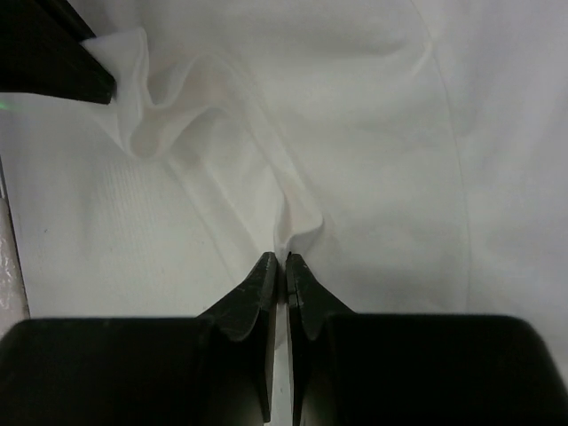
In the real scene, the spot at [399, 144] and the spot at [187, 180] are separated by 11.4 cm, point to point.
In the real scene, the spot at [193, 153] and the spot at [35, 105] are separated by 16.8 cm, point to point.
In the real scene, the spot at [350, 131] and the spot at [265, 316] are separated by 9.4 cm, point to point.
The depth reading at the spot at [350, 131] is 15.4 cm.
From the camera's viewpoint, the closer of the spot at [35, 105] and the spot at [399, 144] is the spot at [399, 144].
